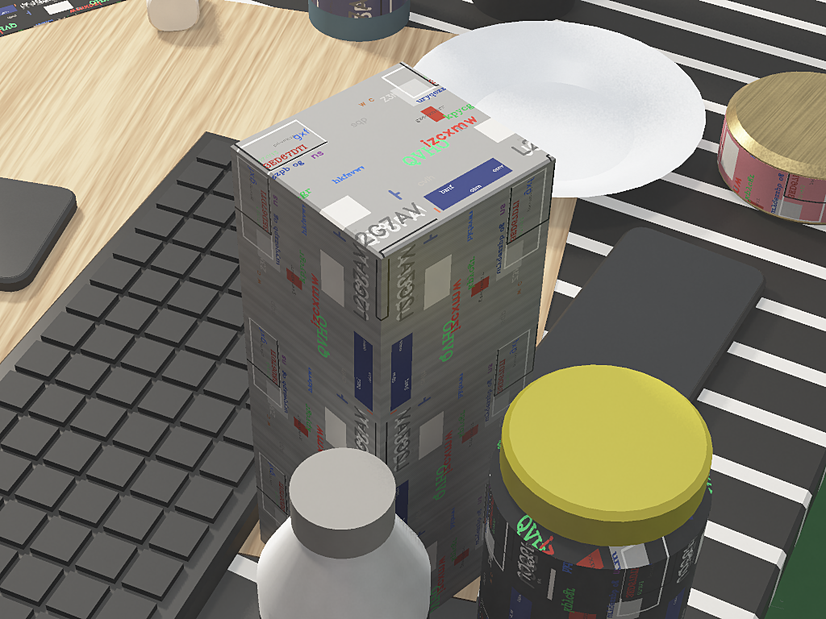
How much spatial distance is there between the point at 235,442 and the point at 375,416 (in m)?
0.146

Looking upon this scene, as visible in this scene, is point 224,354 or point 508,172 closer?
point 508,172

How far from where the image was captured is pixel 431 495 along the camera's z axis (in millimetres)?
495

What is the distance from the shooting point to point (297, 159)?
0.434 meters

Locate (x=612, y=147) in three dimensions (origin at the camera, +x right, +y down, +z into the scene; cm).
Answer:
(9.9, -8.0, 74.4)

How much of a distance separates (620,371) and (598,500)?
52mm

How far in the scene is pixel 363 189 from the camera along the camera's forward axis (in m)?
0.425

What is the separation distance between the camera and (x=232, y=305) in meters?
0.636

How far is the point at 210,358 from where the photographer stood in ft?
2.022

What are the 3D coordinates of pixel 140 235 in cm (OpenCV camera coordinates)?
(-12.1, -3.3, 66.8)

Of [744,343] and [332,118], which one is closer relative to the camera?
[332,118]

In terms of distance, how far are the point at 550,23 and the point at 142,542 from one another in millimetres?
385

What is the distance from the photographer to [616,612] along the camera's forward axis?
438 mm

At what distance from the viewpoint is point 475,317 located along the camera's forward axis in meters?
0.454

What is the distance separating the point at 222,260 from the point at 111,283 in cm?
4.9

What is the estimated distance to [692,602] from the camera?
550 millimetres

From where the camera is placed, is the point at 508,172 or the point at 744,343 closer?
the point at 508,172
